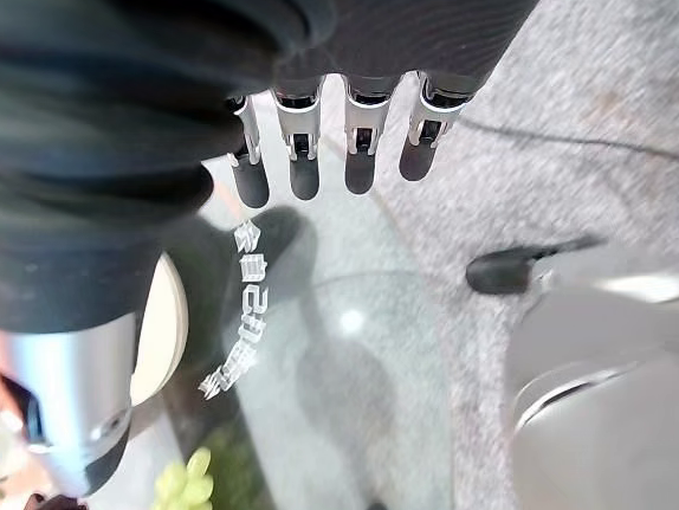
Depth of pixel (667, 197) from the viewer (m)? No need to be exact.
Estimated at 0.54m.
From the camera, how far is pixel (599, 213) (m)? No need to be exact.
Its depth is about 0.57m.
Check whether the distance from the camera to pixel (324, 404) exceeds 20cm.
yep
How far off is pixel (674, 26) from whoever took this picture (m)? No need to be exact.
That's 0.54m.
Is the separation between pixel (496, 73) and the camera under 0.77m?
yep
